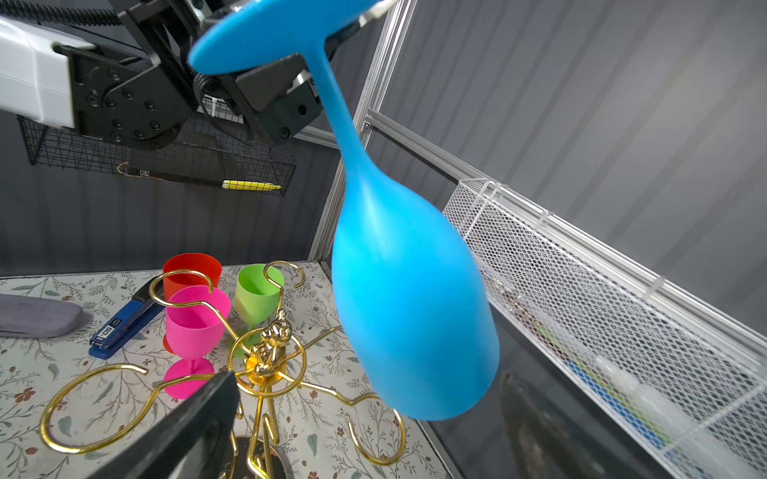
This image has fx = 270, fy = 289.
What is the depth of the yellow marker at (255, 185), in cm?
52.6
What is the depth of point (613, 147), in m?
0.364
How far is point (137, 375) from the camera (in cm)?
44.9
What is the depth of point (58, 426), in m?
0.367
